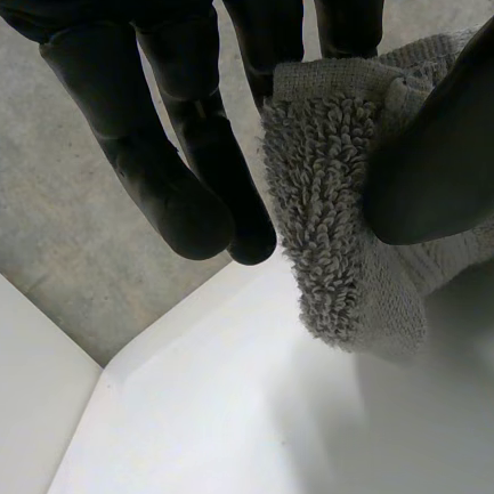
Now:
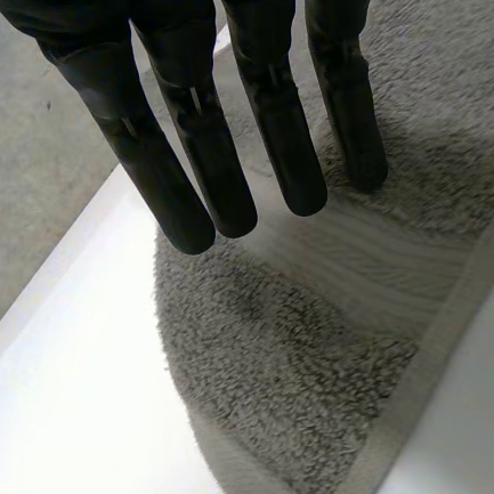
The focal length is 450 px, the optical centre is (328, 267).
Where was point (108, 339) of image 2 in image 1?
[264, 380]
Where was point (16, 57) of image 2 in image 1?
[247, 108]
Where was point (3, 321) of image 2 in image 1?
[163, 320]
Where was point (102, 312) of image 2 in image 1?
[261, 350]
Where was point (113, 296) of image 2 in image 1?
[275, 338]
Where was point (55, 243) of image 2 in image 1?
[223, 265]
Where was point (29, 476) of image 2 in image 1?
[161, 483]
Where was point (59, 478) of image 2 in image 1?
out of view
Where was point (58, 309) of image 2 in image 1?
[217, 330]
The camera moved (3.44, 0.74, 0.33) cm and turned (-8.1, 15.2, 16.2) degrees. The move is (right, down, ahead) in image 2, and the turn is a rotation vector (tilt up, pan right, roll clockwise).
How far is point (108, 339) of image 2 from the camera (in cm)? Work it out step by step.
Same point in image 1: (264, 380)
Lens distortion: small
Corrected for the turn = (264, 380) rotated by (8.1, -15.2, -16.2) degrees = (167, 351)
Shift in x = 167 - 108 = 59 px
Pixels from centre = 167 - 328 = -161 px
Depth = (focal length * move right - pixels from centre * move ahead) / shift = (450 * 3.44 - (-161) * 0.33) / 59 = (1548 - (-53.13)) / 59 = 1601.13 / 59 = 27.1 cm
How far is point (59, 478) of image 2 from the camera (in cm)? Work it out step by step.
Same point in image 1: out of view, so can't triangulate
Depth by eye ~ 21.5 cm
